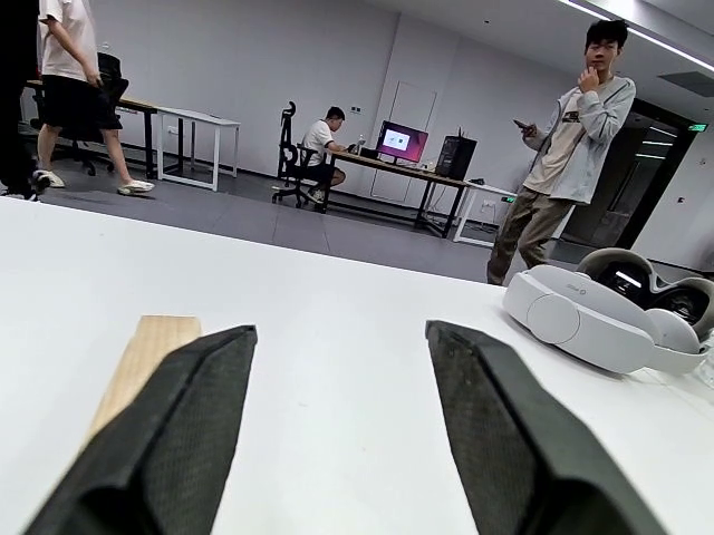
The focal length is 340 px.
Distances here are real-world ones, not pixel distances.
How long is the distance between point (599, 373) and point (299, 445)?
0.294 metres

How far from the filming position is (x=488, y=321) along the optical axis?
1.172 ft

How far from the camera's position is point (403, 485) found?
170 mm

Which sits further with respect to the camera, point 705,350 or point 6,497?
point 705,350

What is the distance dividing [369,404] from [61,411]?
0.161 meters

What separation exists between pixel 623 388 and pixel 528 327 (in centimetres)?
9.4

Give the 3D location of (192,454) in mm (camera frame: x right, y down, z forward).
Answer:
(-29, 29, 62)

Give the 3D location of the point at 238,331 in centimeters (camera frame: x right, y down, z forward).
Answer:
(-3.0, 1.0, 9.0)

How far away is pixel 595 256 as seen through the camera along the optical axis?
438mm

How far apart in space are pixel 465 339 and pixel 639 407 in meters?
0.312

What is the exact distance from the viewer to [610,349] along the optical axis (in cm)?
31.8

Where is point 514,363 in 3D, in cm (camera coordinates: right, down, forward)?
(3.3, 1.4, 6.8)

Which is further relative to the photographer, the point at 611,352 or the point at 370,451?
the point at 611,352

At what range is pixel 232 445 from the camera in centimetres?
8.3

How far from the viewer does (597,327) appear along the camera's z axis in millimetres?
326

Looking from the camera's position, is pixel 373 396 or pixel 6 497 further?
pixel 373 396

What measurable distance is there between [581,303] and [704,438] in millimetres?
145

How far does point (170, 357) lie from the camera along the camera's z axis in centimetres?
7.1

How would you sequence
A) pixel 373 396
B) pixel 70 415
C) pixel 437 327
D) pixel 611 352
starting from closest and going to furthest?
pixel 437 327, pixel 70 415, pixel 373 396, pixel 611 352

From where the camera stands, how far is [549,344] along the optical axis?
0.343 metres

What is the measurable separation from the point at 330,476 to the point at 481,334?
0.406ft

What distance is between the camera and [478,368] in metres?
0.069

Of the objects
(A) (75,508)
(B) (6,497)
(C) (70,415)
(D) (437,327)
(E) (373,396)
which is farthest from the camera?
(E) (373,396)
